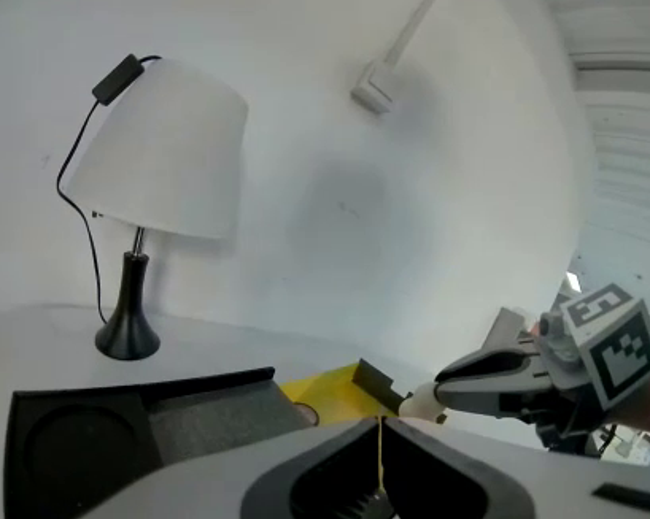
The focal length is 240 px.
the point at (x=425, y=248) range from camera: 65.8 cm
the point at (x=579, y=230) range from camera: 129.3 cm
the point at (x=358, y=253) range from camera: 57.8 cm
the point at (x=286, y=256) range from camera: 51.5 cm
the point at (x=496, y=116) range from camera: 64.3 cm
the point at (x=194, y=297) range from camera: 45.9 cm
